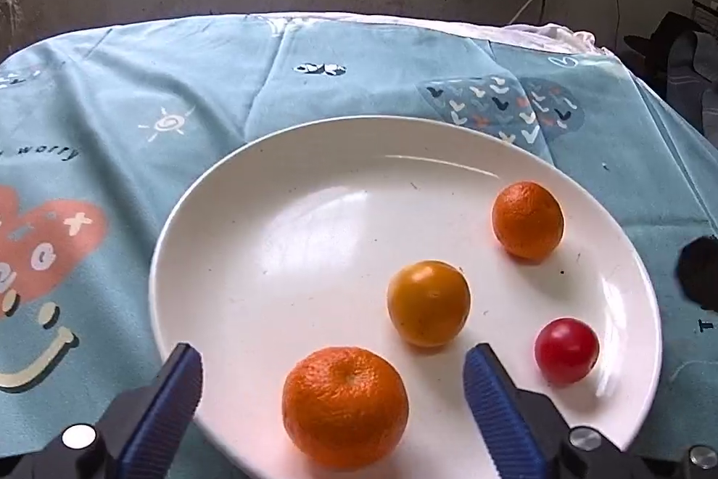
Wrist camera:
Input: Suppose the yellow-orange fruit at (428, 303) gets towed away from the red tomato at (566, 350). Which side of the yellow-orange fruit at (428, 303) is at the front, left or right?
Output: left
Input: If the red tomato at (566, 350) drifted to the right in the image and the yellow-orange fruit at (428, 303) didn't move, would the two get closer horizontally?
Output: no
